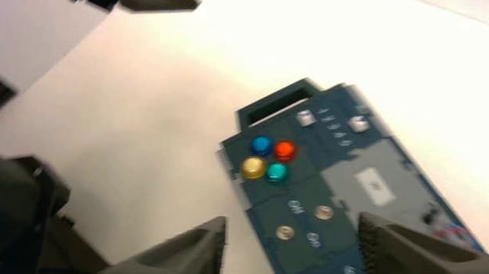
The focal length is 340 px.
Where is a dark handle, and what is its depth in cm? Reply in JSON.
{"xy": [299, 91], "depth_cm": 49.6}
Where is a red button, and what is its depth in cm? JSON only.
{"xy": [286, 148], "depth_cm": 44.3}
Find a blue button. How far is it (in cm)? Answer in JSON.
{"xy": [262, 144], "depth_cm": 45.1}
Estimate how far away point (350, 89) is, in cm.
47.8
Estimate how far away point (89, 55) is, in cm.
71.8
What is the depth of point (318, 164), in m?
0.437
